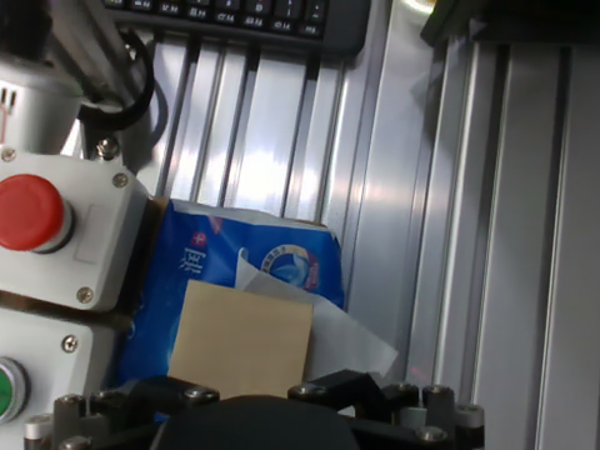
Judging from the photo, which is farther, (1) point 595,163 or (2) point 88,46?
(1) point 595,163

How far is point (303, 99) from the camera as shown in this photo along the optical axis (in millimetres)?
368

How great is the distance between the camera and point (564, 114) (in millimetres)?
370

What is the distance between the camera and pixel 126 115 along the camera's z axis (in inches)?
12.70

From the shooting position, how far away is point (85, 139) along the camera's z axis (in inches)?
13.44

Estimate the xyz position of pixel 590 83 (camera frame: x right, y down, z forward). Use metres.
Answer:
(0.185, -0.091, 0.374)

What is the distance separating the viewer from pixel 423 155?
0.362 meters

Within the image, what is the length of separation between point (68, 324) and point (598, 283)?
11.87 inches

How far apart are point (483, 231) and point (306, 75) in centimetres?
14.9

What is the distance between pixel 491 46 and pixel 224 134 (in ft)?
0.599

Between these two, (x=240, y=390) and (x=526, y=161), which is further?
(x=526, y=161)

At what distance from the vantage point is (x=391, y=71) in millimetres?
371

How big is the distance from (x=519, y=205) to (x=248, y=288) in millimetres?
180

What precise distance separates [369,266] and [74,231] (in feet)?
0.570

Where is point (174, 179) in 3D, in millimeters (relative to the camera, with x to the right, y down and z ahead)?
(-80, -29, 355)

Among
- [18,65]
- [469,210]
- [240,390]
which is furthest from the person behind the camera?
[469,210]

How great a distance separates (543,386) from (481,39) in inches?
8.36

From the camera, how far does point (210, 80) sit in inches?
14.44

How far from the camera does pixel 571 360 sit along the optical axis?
34.4 cm

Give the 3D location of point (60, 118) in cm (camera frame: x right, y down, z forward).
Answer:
(-7.6, -3.4, 17.4)

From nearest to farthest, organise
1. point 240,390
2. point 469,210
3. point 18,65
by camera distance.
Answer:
point 18,65 < point 240,390 < point 469,210

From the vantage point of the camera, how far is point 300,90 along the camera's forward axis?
367 millimetres

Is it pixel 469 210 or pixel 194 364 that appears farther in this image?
pixel 469 210
